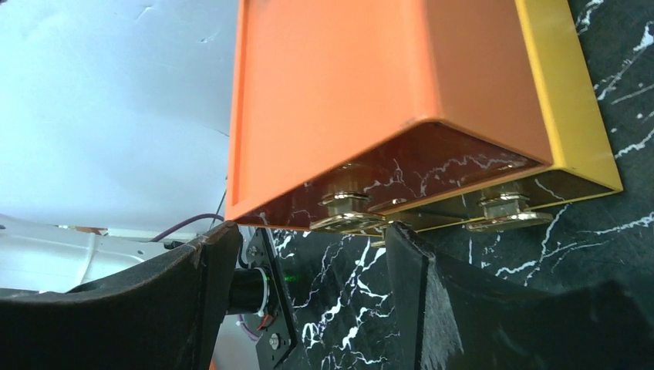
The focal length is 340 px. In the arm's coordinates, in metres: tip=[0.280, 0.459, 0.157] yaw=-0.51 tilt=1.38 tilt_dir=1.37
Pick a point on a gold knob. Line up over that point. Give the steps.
Gold knob: at (347, 208)
Where the gripper would land: (486, 250)
Gap right in the image ≈ 0.010 m (as if seen from straight overhead; perspective puts the point's pixel left of the landing spot)
Gap up in the image ≈ 0.009 m
Image right, in the arm's axes = (cos(yaw), sin(yaw)) = (cos(-0.51), sin(-0.51)) = (0.873, -0.488)
Image up, in the arm's axes = (-sin(yaw), cos(yaw)) = (0.488, 0.873)
Move = gap right · image right + gap up · image up = 0.010 · (0.873, -0.488) + 0.009 · (0.488, 0.873) = (0.013, 0.003) m
Goal = tip + move = (0.280, 0.459) + (0.013, 0.003) = (0.293, 0.462) m
Distance to move = √(0.013² + 0.003²) = 0.013 m
Lined up to begin with (within 0.02 m)? 0.013 < 0.02, so yes
